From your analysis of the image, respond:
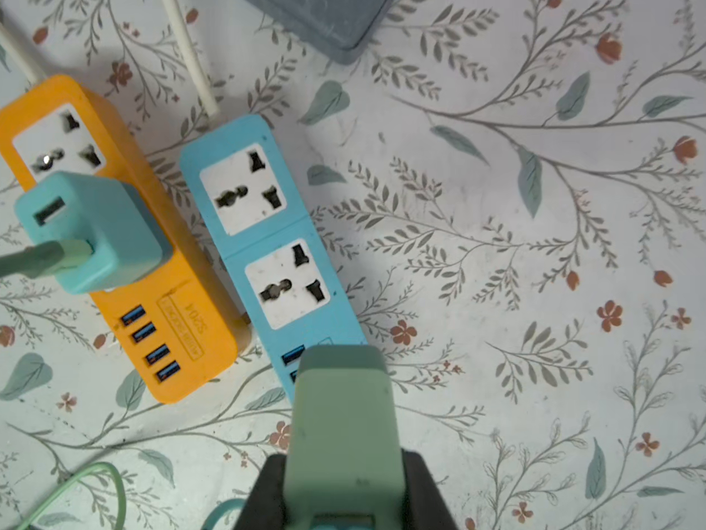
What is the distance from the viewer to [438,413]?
23.0 cm

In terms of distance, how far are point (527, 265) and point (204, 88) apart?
211 mm

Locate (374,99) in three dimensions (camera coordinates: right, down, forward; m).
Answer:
(0.012, -0.091, 0.221)

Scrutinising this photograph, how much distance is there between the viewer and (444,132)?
22.4 cm

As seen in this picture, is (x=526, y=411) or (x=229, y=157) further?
(x=526, y=411)

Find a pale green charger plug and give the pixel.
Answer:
(342, 417)

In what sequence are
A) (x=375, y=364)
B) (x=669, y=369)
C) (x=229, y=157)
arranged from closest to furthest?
1. (x=375, y=364)
2. (x=229, y=157)
3. (x=669, y=369)

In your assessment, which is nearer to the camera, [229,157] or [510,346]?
[229,157]

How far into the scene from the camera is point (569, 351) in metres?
0.234

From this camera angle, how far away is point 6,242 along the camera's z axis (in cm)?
20.9

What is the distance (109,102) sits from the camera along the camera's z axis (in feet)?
0.674

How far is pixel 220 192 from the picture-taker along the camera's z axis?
0.187 m

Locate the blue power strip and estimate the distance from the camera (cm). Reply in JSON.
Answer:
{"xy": [271, 238], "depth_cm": 19.0}

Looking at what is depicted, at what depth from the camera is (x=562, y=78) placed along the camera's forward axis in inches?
9.01

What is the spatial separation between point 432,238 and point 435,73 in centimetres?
9.1

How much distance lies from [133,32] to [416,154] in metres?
0.176

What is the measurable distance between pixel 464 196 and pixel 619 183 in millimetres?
97

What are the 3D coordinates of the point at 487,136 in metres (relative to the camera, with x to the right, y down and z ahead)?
(0.080, -0.072, 0.226)

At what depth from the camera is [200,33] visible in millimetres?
213
